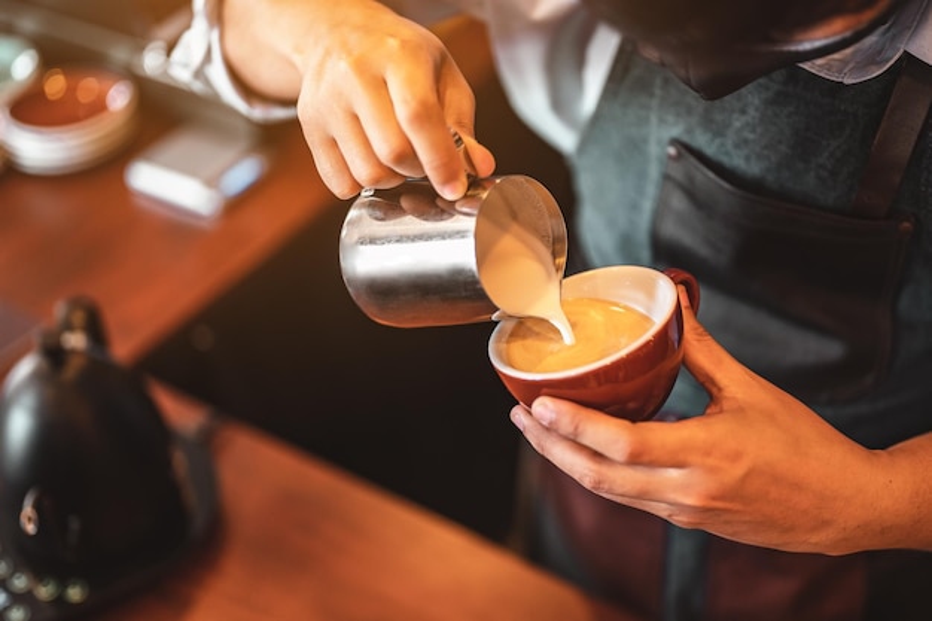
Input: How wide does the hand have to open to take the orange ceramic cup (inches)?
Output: I'd say 4 inches.
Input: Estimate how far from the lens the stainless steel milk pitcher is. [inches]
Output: Somewhere near 29 inches.
